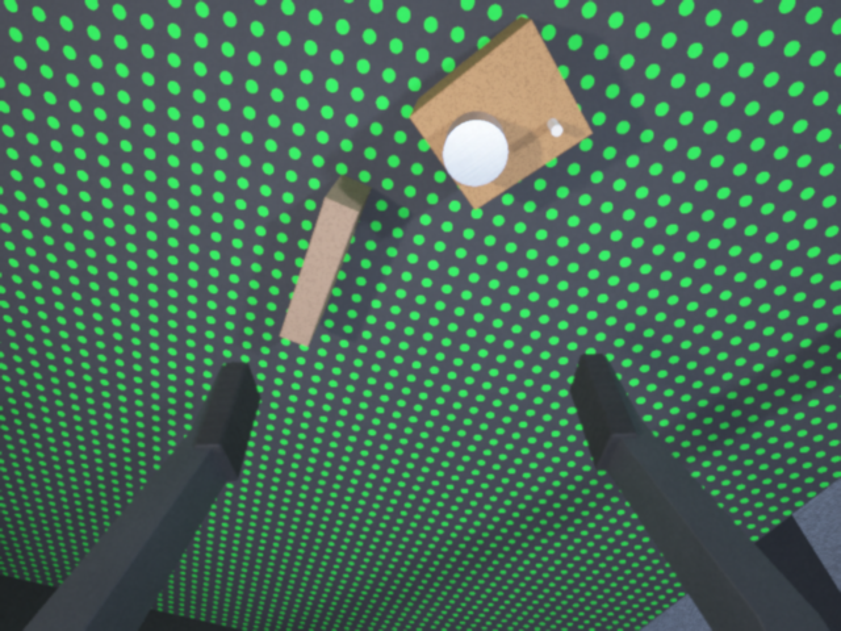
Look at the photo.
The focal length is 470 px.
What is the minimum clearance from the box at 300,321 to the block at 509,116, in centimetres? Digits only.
6
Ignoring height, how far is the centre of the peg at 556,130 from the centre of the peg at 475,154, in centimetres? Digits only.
4
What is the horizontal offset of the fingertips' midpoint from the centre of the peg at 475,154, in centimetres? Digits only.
4
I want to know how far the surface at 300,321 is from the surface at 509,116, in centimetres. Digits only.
20
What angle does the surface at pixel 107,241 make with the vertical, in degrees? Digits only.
90
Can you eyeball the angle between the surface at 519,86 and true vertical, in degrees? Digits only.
90
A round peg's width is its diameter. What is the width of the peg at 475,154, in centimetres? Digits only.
3
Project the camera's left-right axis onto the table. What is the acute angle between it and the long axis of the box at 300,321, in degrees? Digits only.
67
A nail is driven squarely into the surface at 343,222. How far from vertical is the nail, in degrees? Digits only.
0
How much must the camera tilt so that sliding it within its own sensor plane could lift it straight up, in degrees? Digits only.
56
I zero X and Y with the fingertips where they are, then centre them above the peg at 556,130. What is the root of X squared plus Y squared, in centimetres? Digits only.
7
